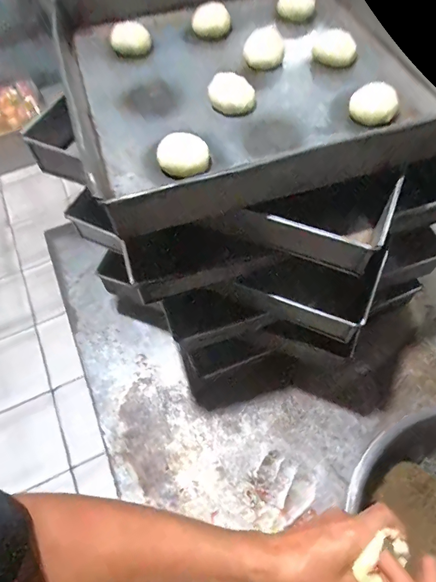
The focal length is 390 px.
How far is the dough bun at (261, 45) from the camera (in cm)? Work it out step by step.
Endpoints: (264, 26), (264, 70)
Actual span ≈ 6.2 cm
Span in the image = 70 − 26 = 44 px
Distance = focal length × actual span / span in the image = 390 × 6.2 / 44 = 55.0 cm
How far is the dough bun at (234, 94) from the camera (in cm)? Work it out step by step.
Endpoints: (207, 94), (255, 94)
Actual span ≈ 6.1 cm
Span in the image = 255 − 207 = 48 px
Distance = focal length × actual span / span in the image = 390 × 6.1 / 48 = 49.6 cm
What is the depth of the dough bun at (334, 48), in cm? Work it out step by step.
Endpoints: (311, 48), (356, 48)
Actual span ≈ 6.2 cm
Span in the image = 356 − 311 = 45 px
Distance = focal length × actual span / span in the image = 390 × 6.2 / 45 = 53.7 cm
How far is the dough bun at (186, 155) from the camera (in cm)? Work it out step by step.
Endpoints: (156, 155), (210, 155)
Actual span ≈ 6.1 cm
Span in the image = 210 − 156 = 54 px
Distance = focal length × actual span / span in the image = 390 × 6.1 / 54 = 44.1 cm
